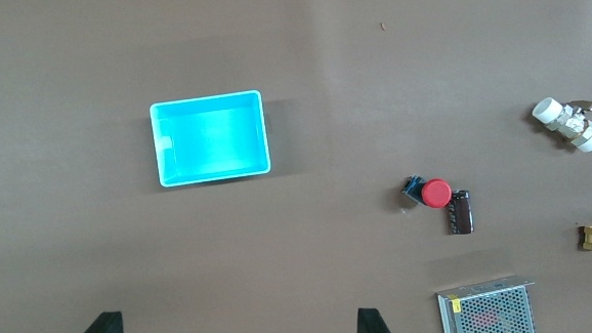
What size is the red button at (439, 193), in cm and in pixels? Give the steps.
Actual span ≈ 3.9 cm
Edge pixels: (421, 193), (451, 193)
Span in the image = 451 - 421 = 30 px
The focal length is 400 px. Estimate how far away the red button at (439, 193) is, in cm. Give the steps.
Depth = focal length × actual span / span in the image = 400 × 3.9 / 30 = 52.0 cm
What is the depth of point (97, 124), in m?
0.578
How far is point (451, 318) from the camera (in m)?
0.567
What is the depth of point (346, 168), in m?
0.589
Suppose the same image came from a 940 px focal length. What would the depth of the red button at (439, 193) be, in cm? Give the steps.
Depth = focal length × actual span / span in the image = 940 × 3.9 / 30 = 122.2 cm
